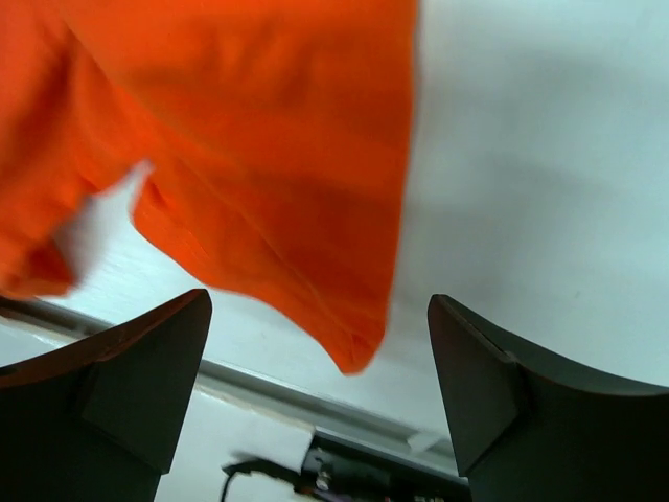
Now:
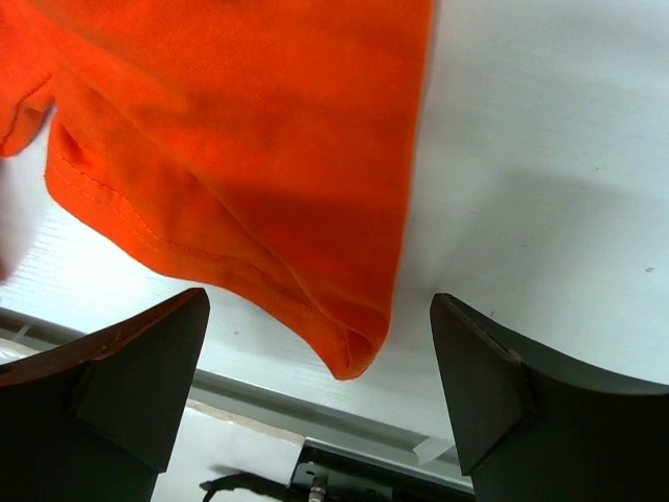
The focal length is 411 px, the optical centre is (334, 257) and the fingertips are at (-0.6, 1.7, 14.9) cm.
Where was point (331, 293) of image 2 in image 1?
[339, 304]
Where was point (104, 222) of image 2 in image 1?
[174, 249]
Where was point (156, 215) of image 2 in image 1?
[212, 244]
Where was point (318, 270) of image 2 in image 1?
[332, 288]
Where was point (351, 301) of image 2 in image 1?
[355, 311]
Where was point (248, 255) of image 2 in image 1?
[277, 273]
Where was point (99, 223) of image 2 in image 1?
[171, 250]
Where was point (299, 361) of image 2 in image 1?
[312, 359]
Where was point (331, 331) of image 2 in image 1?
[339, 334]
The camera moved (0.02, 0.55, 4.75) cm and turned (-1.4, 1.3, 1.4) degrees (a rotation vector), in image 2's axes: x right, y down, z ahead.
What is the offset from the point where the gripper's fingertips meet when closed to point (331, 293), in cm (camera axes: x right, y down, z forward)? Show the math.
Same point in image 1: (339, 304)
Lens distortion: small
Without the rotation = (339, 304) rotated by (1.4, -1.3, -1.4) degrees = (331, 294)
Parallax in y = 294 − 293 = 1 px, too small to triangulate
Depth ≈ 14.6 cm
Right of the camera = (x − centre x) × depth / focal length = (331 − 334) × 14.6 / 411 = -0.1 cm
Down from the camera = (y − centre y) × depth / focal length = (293 − 257) × 14.6 / 411 = 1.3 cm
Offset = (right, down, depth) − fingertips = (-0.1, 1.3, 14.6) − (-0.6, 1.7, 14.9) = (0.5, -0.4, -0.3) cm
Between the fingers? yes
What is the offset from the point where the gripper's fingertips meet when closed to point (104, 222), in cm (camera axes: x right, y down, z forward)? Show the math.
Same point in image 1: (174, 249)
Lens distortion: small
Without the rotation = (174, 249) rotated by (1.4, -1.3, -1.4) degrees = (163, 243)
Parallax in x = 163 − 104 = 59 px
Pixels from centre = 163 − 334 = -171 px
Depth = (focal length × move right − pixels from centre × move ahead) / parallax = (411 × 0.02 − (-171) × 4.75) / 59 = (8.22 − (-812.25)) / 59 = 820.47 / 59 = 13.9 cm
Right of the camera = (x − centre x) × depth / focal length = (104 − 334) × 13.9 / 411 = -7.8 cm
Down from the camera = (y − centre y) × depth / focal length = (222 − 257) × 13.9 / 411 = -1.2 cm
Offset = (right, down, depth) − fingertips = (-7.8, -1.2, 13.9) − (-0.6, 1.7, 14.9) = (-7.2, -2.9, -1.0) cm
Between the fingers? no
